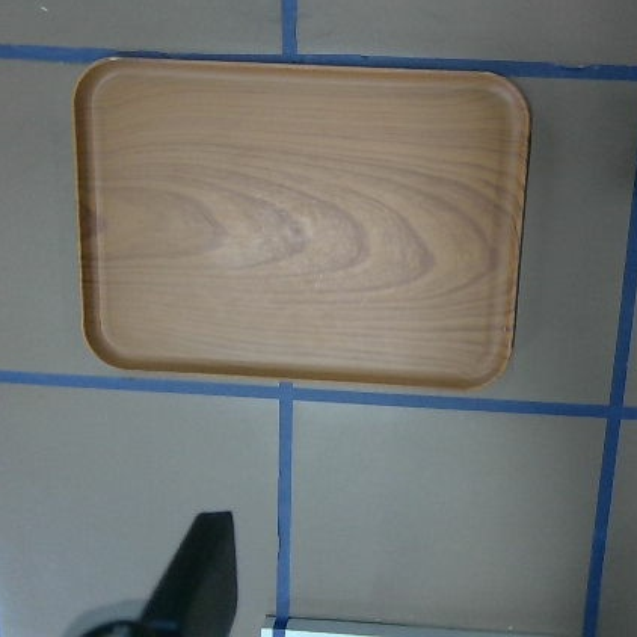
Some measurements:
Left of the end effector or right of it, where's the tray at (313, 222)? left
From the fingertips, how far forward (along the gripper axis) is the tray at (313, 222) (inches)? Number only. 13.3
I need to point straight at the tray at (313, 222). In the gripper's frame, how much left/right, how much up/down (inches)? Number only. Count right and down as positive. -2.6, -2.4
